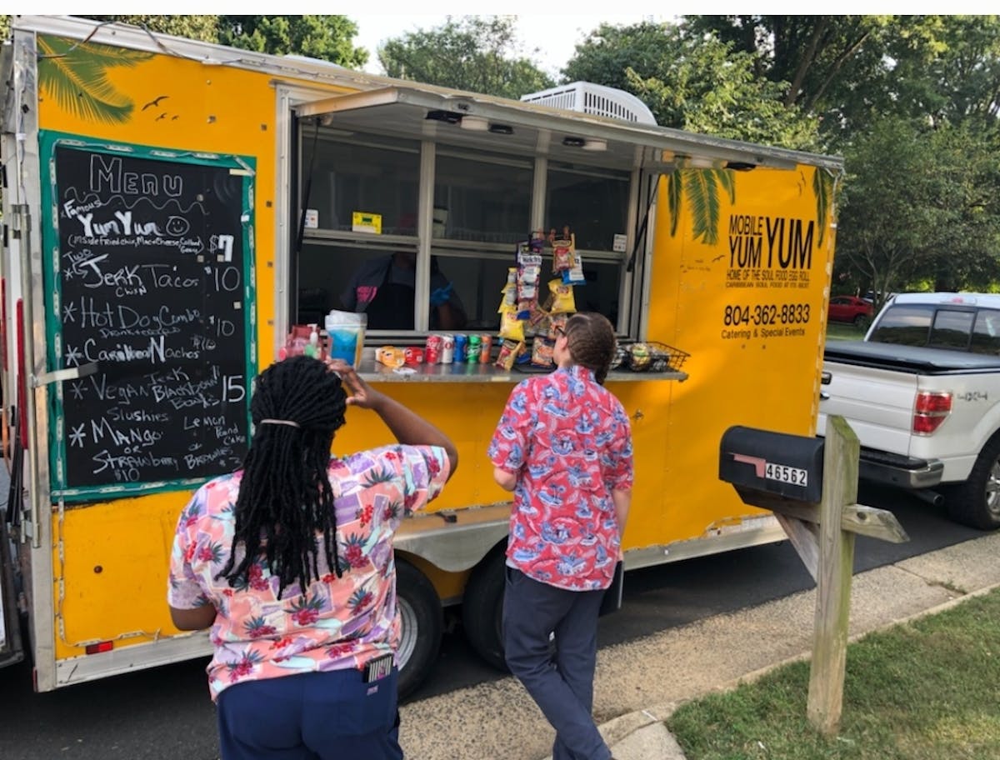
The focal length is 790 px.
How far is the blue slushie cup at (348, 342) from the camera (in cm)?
309.6
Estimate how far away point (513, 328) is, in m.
3.938
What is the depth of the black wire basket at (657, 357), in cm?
410.9
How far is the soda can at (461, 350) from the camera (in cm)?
385.0
